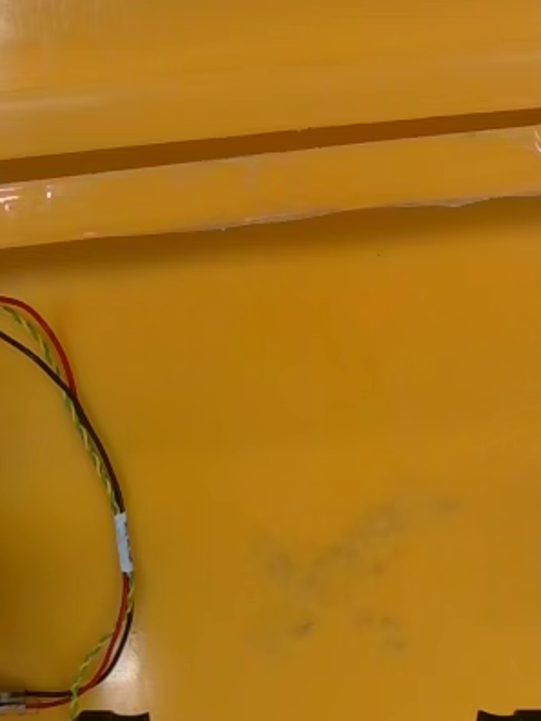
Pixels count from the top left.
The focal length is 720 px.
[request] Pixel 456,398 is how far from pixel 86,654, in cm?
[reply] 17.8 centimetres
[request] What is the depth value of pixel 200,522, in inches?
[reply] 10.5 inches
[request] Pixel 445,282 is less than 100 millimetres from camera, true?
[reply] Nope
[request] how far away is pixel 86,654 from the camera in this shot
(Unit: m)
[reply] 0.286 metres
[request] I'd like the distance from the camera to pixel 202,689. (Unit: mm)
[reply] 287 millimetres
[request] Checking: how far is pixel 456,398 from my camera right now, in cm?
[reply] 24.9 centimetres
